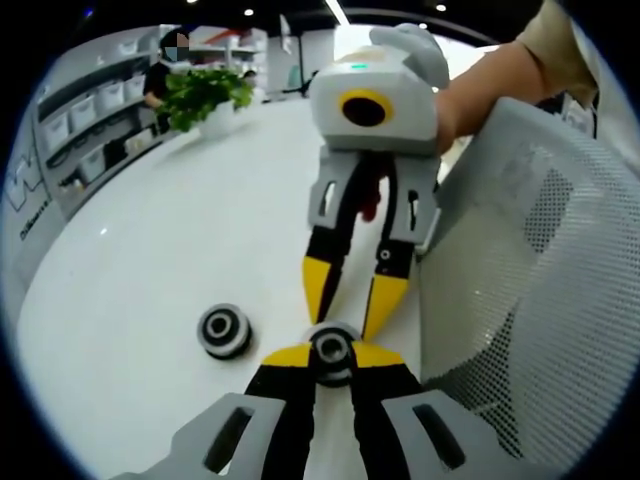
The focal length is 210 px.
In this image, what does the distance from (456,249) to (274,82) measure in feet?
15.93

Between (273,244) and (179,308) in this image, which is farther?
(273,244)

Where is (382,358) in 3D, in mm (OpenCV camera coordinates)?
(26, 53, 88)

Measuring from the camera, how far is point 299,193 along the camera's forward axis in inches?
11.37

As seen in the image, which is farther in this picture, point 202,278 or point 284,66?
point 284,66

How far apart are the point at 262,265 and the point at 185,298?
0.284 feet

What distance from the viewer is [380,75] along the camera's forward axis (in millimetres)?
72

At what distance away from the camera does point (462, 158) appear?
180 mm

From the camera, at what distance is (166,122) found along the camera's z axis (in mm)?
896

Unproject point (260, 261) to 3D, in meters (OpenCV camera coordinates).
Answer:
(-0.066, 0.016, 0.201)

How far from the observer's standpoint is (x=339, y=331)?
131 millimetres

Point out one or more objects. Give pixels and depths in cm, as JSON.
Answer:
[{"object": "leafy green potted plant", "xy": [206, 96], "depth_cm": 47.2}]

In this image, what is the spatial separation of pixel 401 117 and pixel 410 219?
0.199ft

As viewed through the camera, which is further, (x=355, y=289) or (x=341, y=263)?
(x=355, y=289)

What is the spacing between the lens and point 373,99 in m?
0.08

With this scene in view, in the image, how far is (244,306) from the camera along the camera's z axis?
0.17 m

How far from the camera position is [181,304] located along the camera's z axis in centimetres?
16.2

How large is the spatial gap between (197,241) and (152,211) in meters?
0.18
